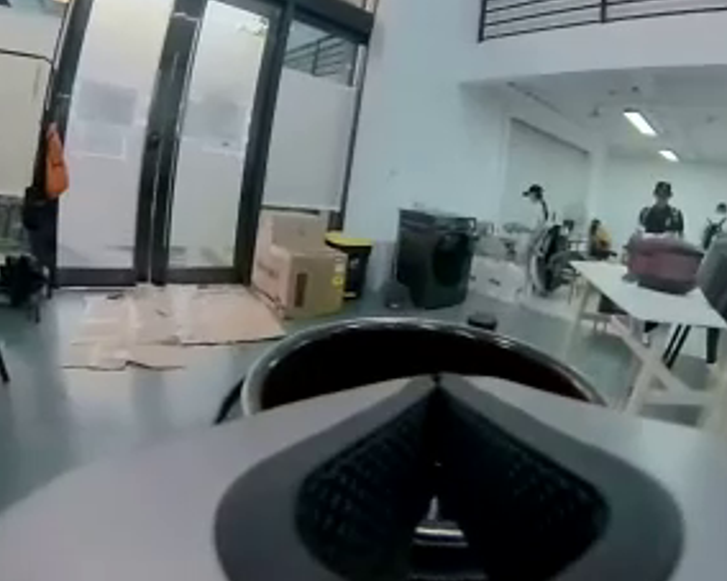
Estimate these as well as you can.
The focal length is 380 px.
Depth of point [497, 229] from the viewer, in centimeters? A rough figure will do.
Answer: The camera is 517 cm from point [497, 229].
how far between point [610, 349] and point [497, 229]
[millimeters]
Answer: It comes to 2725 mm.
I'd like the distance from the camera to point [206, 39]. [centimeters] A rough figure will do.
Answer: Point [206, 39] sits about 258 cm away.
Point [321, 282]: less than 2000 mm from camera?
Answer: No
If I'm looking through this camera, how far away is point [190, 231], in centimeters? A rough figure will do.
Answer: The depth is 310 cm.
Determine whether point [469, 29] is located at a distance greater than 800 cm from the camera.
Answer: No
